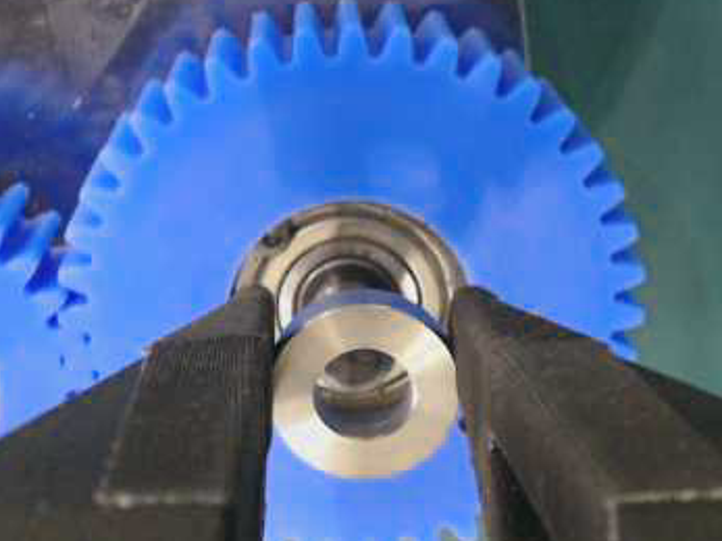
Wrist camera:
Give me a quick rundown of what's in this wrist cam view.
Two dark gripper fingers reach in from the bottom with a silver metal ring between them. Behind it is a big blue toothed gear with a metal bearing-like ring at its centre, and part of another blue gear shows at the left edge. The background is dark on the left and green on the right.
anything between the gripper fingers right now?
Yes, a silver metal ring with a round hole through it.
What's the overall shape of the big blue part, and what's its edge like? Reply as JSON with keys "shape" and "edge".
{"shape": "round", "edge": "toothed"}
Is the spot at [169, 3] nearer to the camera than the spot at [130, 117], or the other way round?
the spot at [130, 117]
